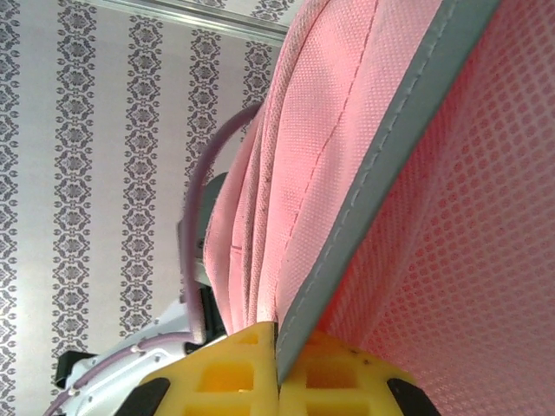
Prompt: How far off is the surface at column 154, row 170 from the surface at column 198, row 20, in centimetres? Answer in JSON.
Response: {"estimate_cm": 36.3}

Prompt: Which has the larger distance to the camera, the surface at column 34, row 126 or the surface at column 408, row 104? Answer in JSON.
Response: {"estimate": "surface at column 34, row 126"}

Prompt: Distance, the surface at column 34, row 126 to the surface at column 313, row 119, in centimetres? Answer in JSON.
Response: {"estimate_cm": 79.6}

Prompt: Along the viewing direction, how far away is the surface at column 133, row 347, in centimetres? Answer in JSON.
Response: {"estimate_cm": 30.4}

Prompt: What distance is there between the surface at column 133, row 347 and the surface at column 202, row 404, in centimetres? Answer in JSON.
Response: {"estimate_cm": 28.5}

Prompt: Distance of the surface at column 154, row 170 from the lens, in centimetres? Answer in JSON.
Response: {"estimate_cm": 79.2}

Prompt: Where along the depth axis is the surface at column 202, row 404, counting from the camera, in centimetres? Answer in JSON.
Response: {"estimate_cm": 5.8}

